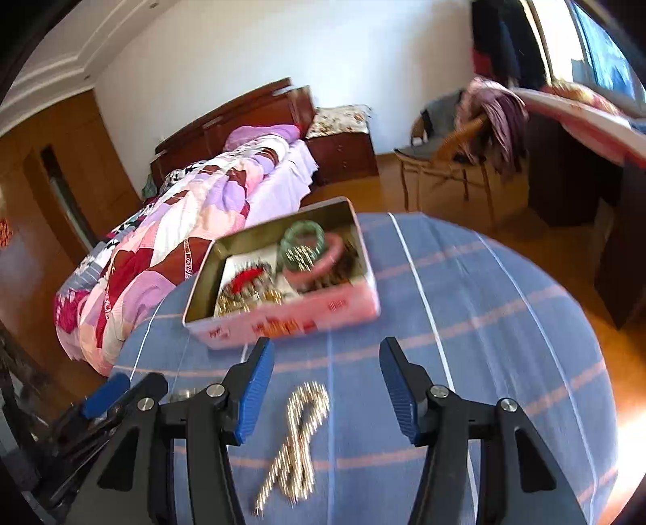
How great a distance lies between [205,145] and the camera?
204.6 centimetres

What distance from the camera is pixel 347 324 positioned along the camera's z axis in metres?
0.225

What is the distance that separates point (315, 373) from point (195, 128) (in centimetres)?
275.0

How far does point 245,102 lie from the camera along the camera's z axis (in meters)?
1.797

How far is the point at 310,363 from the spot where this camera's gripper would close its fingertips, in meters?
0.088

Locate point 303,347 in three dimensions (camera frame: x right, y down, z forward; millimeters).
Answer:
(-21, 64, 222)

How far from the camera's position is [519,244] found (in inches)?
38.13

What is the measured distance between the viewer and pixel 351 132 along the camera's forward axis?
170.4cm

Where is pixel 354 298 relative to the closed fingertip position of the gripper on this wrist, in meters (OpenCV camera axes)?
(0.023, -0.019, 0.075)

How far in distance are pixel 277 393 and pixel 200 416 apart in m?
0.144

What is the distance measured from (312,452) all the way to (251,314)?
12.8 cm

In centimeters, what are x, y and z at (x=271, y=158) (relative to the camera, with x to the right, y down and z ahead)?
(-32.4, -71.0, 133.7)

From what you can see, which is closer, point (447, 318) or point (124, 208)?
point (447, 318)

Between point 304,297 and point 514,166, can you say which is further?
point 514,166

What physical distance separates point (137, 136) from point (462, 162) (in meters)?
3.494

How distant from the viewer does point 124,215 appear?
8.031 feet

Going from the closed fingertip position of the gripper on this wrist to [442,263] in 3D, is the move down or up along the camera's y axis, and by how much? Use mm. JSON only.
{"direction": "up", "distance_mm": 51}

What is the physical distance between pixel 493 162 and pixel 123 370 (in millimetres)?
1271

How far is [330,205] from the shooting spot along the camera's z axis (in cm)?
30.1

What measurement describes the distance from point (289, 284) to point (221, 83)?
103.17 inches

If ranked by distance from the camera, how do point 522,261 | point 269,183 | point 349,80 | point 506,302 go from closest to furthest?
point 506,302, point 522,261, point 269,183, point 349,80

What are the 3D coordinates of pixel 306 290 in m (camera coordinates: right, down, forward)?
(-0.020, 0.014, 0.259)

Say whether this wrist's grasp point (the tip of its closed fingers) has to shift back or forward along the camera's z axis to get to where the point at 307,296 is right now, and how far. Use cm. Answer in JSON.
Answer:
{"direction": "forward", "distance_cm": 7.5}

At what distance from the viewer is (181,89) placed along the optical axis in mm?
1743

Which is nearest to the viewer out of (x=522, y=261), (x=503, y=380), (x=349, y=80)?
(x=503, y=380)

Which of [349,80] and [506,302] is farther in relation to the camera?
[349,80]

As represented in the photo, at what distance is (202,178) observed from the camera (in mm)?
1327
